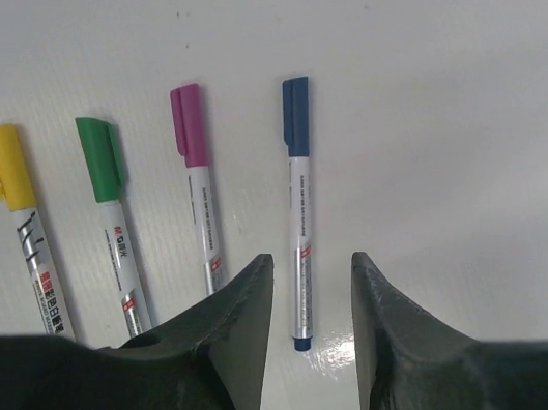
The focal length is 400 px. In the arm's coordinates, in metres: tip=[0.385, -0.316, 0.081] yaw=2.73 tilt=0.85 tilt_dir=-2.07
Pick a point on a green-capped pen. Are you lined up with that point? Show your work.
Green-capped pen: pixel (112, 215)
Going straight down, the gripper lands at: (305, 242)
Offset right in the picture: about -0.093 m
Offset up in the picture: about 0.014 m
Picture right, in the arm's axes = (cos(yaw), sin(yaw)) = (cos(2.73), sin(2.73)) = (-0.916, 0.400)
Picture up, in the arm's axes = (-sin(yaw), cos(yaw)) = (-0.400, -0.916)
Move = offset right * picture right + offset up * picture up = -0.093 * (-0.916, 0.400) + 0.014 * (-0.400, -0.916) = (0.080, -0.050) m
Goal = tip + move = (0.385, -0.316) + (0.080, -0.050) = (0.465, -0.366) m
Distance to move = sqrt(0.080^2 + (-0.050)^2) = 0.094 m
Lined up (within 0.02 m)? 0.094 >= 0.02, so no
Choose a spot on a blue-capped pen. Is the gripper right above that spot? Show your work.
Blue-capped pen: pixel (300, 210)
Going straight down, the gripper lands at: (305, 242)
Offset right in the picture: about -0.003 m
Offset up in the picture: about 0.016 m
Picture right, in the arm's axes = (cos(yaw), sin(yaw)) = (cos(2.73), sin(2.73)) = (-0.916, 0.400)
Picture up, in the arm's axes = (-sin(yaw), cos(yaw)) = (-0.400, -0.916)
Move = offset right * picture right + offset up * picture up = -0.003 * (-0.916, 0.400) + 0.016 * (-0.400, -0.916) = (-0.004, -0.016) m
Goal = tip + move = (0.385, -0.316) + (-0.004, -0.016) = (0.381, -0.332) m
Distance to move = sqrt((-0.004)^2 + (-0.016)^2) = 0.016 m
Lined up (within 0.02 m)? 0.016 < 0.02, so yes
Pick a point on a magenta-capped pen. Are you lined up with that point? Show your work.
Magenta-capped pen: pixel (197, 185)
Going straight down, the gripper lands at: (305, 242)
Offset right in the picture: about -0.054 m
Offset up in the picture: about 0.028 m
Picture right, in the arm's axes = (cos(yaw), sin(yaw)) = (cos(2.73), sin(2.73)) = (-0.916, 0.400)
Picture up, in the arm's axes = (-sin(yaw), cos(yaw)) = (-0.400, -0.916)
Move = offset right * picture right + offset up * picture up = -0.054 * (-0.916, 0.400) + 0.028 * (-0.400, -0.916) = (0.038, -0.047) m
Goal = tip + move = (0.385, -0.316) + (0.038, -0.047) = (0.423, -0.363) m
Distance to move = sqrt(0.038^2 + (-0.047)^2) = 0.060 m
Lined up (within 0.02 m)? 0.060 >= 0.02, so no
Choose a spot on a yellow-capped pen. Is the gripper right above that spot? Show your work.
Yellow-capped pen: pixel (29, 242)
Going straight down, the gripper lands at: (305, 242)
Offset right in the picture: about -0.131 m
Offset up in the picture: about 0.001 m
Picture right, in the arm's axes = (cos(yaw), sin(yaw)) = (cos(2.73), sin(2.73)) = (-0.916, 0.400)
Picture up, in the arm's axes = (-sin(yaw), cos(yaw)) = (-0.400, -0.916)
Move = offset right * picture right + offset up * picture up = -0.131 * (-0.916, 0.400) + 0.001 * (-0.400, -0.916) = (0.120, -0.053) m
Goal = tip + move = (0.385, -0.316) + (0.120, -0.053) = (0.505, -0.369) m
Distance to move = sqrt(0.120^2 + (-0.053)^2) = 0.131 m
Lined up (within 0.02 m)? 0.131 >= 0.02, so no
